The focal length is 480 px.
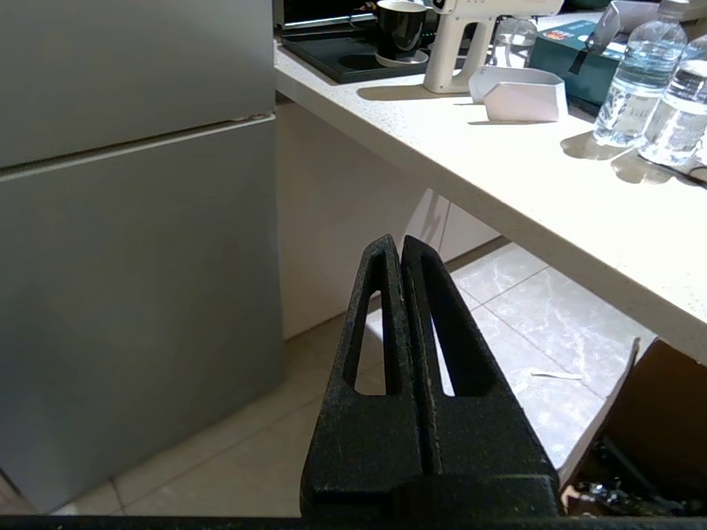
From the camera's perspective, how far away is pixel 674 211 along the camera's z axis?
54.8cm

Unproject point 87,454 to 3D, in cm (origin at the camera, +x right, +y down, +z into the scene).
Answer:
(-54.7, 38.9, 97.1)

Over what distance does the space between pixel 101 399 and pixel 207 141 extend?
54.6 cm

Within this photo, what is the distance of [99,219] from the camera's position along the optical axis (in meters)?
0.71

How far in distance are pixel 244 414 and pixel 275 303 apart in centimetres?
35.2

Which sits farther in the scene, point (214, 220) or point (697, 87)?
point (214, 220)

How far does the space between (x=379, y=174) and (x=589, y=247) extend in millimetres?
733

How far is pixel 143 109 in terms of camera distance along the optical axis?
0.67 m

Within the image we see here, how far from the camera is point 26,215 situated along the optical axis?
0.65 meters

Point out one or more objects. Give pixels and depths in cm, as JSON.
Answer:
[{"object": "fridge", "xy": [77, 258], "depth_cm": 72.7}]

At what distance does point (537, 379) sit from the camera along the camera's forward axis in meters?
1.35

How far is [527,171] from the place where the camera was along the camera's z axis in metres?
0.60

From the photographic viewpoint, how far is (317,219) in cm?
113.0

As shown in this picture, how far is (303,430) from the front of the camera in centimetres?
118.3

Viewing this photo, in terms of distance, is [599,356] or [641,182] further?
[599,356]

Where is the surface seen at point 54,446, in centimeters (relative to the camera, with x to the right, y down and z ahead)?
(-57.3, 34.8, 90.7)

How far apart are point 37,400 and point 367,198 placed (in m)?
0.80

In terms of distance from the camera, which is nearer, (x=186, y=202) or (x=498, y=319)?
(x=186, y=202)
